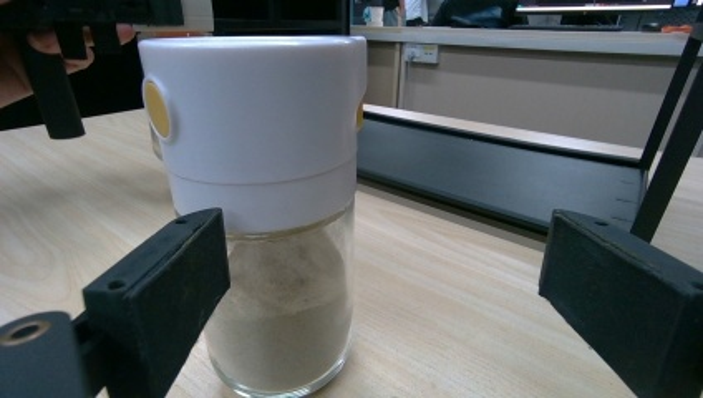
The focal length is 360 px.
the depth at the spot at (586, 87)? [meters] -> Depth: 1.299 meters.
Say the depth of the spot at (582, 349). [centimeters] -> Approximately 16.7 centimeters.
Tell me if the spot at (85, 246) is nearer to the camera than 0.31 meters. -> Yep.
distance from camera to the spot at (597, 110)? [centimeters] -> The depth is 130.0 centimeters.
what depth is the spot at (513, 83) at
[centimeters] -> 147.1 centimeters from the camera.
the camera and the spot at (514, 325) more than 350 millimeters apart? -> Nope.
